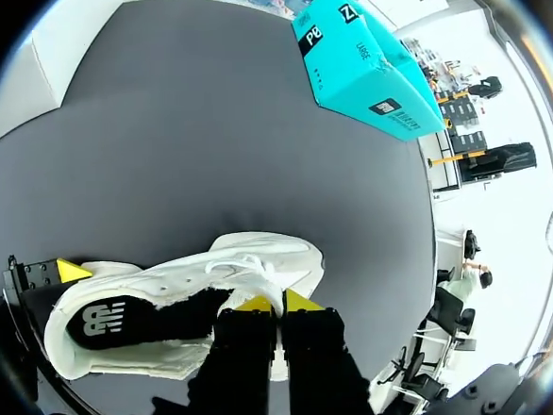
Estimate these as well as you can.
> I need to know if the point at column 395, row 216 is closer than 67 cm to the camera.
A: No B: Yes
B
> Of the point at column 138, row 257 and the point at column 186, row 75, is the latter farther from the camera?
A: No B: Yes
B
> Let me know the depth of the point at column 438, row 123.
A: 35 cm B: 56 cm
A
